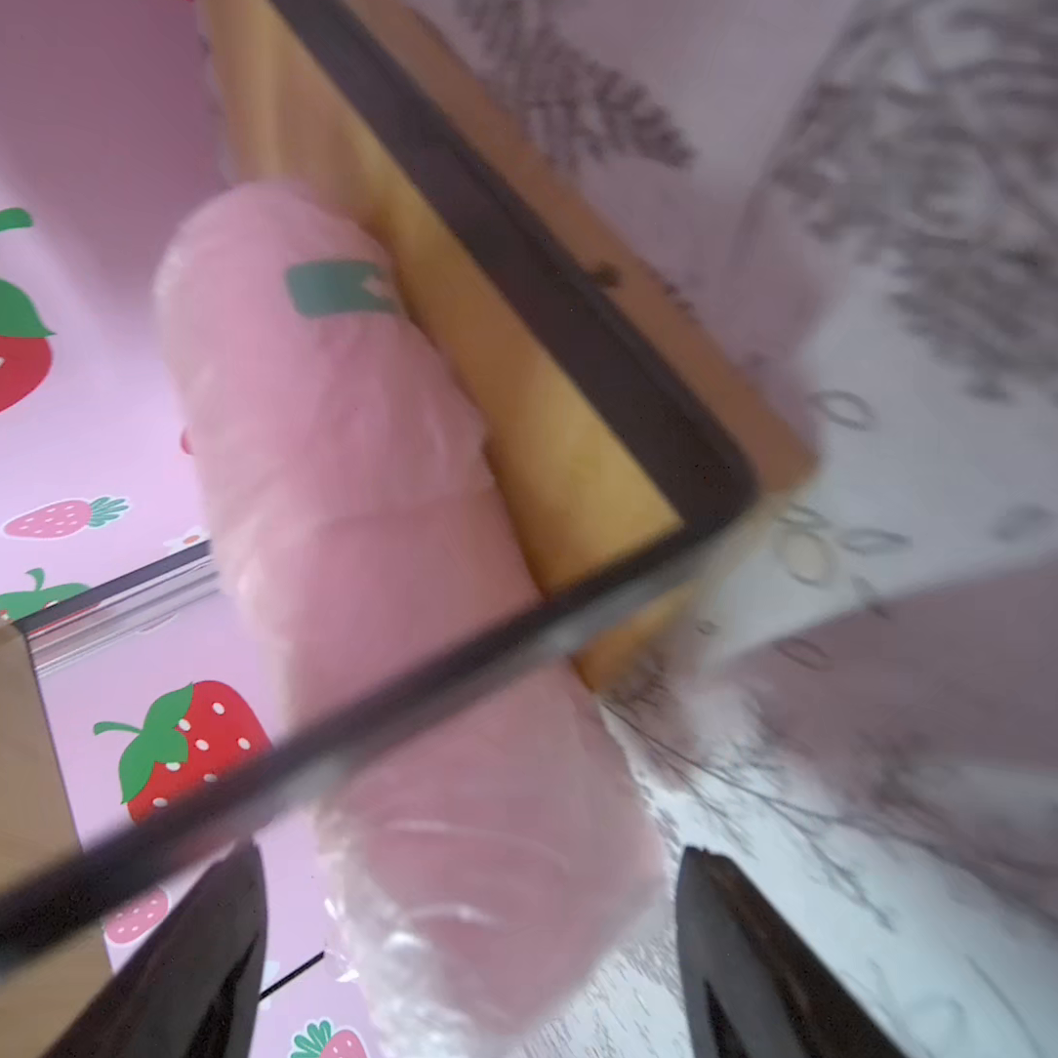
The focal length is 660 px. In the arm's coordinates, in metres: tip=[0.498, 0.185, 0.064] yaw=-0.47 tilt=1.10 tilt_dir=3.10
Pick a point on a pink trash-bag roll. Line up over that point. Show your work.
Pink trash-bag roll: pixel (322, 371)
Where the gripper would land: (466, 902)
Offset right in the image ≈ -0.068 m
Offset up in the image ≈ 0.041 m
Image right, in the arm's axes = (cos(yaw), sin(yaw)) = (cos(-0.47), sin(-0.47)) = (0.892, -0.453)
Image up, in the arm's axes = (-sin(yaw), cos(yaw)) = (0.453, 0.892)
Move = offset right × image right + offset up × image up = -0.068 × (0.892, -0.453) + 0.041 × (0.453, 0.892) = (-0.042, 0.067) m
Goal = tip + move = (0.498, 0.185) + (-0.042, 0.067) = (0.456, 0.252) m
Distance to move = √((-0.042)² + 0.067²) = 0.079 m
Lined up already (within 0.02 m)? 0.079 ≥ 0.02, so no
